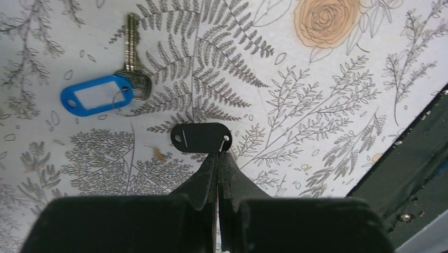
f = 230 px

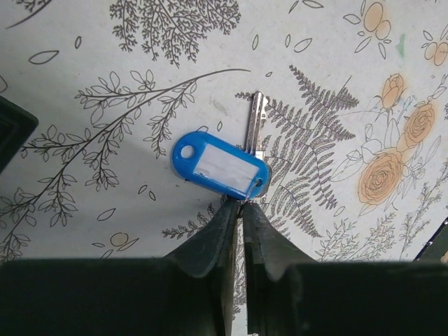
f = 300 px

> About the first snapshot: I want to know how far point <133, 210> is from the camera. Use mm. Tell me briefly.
Measured from the camera, point <133, 210> is 32 mm away.
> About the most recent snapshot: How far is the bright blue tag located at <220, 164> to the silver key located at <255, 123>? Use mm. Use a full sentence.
The actual distance between the bright blue tag located at <220, 164> and the silver key located at <255, 123> is close to 25 mm.
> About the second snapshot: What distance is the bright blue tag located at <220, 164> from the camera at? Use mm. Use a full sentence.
From where the picture was taken, the bright blue tag located at <220, 164> is about 134 mm away.
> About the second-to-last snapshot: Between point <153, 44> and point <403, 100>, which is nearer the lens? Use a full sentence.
Between point <403, 100> and point <153, 44>, the one closer to the camera is point <153, 44>.
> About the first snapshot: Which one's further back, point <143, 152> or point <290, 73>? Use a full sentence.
Between point <290, 73> and point <143, 152>, the one that lies farther from the camera is point <143, 152>.
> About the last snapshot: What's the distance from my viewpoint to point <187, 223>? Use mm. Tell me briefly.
The distance between the lens and point <187, 223> is 146 mm.
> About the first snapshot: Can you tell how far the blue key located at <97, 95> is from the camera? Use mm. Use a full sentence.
By my estimate, the blue key located at <97, 95> is 149 mm from the camera.
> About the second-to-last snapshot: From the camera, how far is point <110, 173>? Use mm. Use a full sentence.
The estimated depth of point <110, 173> from the camera is 186 mm.
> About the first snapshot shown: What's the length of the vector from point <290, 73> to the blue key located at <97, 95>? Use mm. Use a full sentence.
The distance of point <290, 73> from the blue key located at <97, 95> is about 129 mm.
